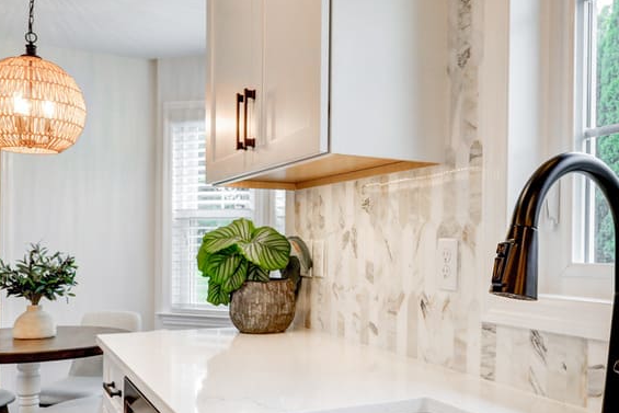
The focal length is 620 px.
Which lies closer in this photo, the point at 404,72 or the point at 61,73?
the point at 404,72

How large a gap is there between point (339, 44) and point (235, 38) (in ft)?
2.02

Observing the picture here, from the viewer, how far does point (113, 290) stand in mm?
4541

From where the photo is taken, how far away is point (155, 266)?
4.61 metres

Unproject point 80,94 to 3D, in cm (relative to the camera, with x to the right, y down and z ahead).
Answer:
(-114, -55, 330)

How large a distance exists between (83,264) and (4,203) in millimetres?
623

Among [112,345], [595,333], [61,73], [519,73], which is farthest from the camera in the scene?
[61,73]

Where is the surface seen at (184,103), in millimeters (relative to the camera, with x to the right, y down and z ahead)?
(-876, -724, 4586)

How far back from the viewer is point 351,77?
1.36 meters

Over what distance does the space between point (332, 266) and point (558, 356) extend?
0.99 meters

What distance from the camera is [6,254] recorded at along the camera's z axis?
4260mm

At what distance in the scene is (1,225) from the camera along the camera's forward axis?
14.3ft

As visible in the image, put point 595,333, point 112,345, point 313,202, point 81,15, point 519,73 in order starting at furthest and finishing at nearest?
point 81,15 > point 313,202 > point 112,345 > point 519,73 > point 595,333

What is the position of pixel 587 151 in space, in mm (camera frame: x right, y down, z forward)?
(565, -112, 1213)

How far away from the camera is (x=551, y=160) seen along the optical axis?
80 centimetres

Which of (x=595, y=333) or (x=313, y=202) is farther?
(x=313, y=202)

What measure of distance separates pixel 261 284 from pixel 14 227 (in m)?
2.96

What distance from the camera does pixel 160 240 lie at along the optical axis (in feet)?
15.0

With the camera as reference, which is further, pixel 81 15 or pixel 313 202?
pixel 81 15

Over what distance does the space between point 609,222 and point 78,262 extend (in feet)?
13.0

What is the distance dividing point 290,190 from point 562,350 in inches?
54.4

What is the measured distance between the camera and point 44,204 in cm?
442

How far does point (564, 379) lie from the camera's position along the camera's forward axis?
1.05 metres
